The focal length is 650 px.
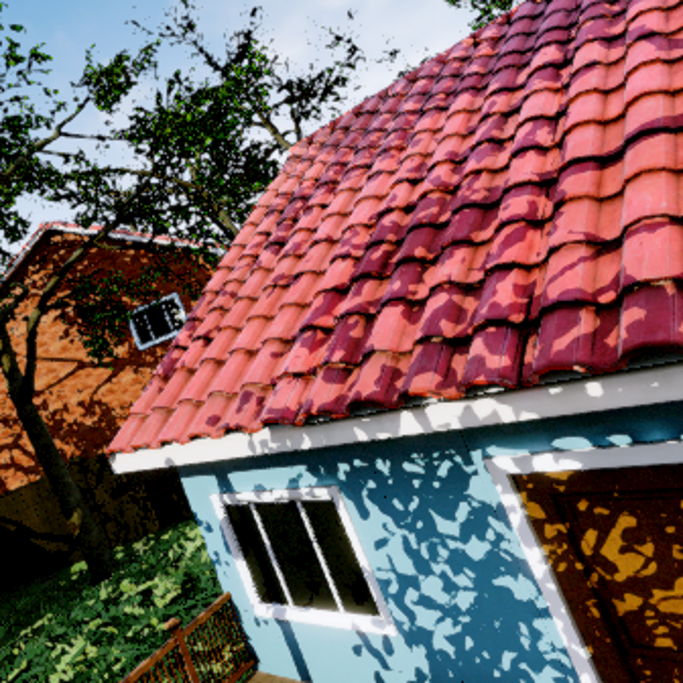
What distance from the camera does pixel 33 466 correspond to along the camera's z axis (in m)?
22.7

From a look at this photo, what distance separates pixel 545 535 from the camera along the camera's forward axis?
538 cm

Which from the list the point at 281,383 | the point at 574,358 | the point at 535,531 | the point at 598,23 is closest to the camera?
the point at 574,358

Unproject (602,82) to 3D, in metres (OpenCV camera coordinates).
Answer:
(2.26, -2.29, 5.81)

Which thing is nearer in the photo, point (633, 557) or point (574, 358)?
point (574, 358)

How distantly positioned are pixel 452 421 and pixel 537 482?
98cm

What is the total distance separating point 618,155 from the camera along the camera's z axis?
510 cm

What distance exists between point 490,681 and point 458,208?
3901 mm

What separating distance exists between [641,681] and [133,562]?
12836 mm

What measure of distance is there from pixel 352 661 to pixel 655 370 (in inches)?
187

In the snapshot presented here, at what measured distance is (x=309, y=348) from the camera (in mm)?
6077

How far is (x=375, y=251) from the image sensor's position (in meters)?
6.44

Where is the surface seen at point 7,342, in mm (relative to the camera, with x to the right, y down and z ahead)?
(-8024, 62, 14826)

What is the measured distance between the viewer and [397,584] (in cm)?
646

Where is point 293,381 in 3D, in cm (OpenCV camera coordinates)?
(-45, 32, 589)

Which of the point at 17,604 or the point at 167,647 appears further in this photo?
the point at 17,604

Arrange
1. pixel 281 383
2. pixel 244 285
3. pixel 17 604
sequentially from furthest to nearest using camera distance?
pixel 17 604 > pixel 244 285 > pixel 281 383

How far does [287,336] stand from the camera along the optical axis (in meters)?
6.61

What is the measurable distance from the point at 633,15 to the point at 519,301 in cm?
341

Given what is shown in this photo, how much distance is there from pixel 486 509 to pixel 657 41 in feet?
13.4

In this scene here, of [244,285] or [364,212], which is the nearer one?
[364,212]

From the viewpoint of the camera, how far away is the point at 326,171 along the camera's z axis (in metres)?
9.02

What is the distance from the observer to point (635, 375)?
3.90m
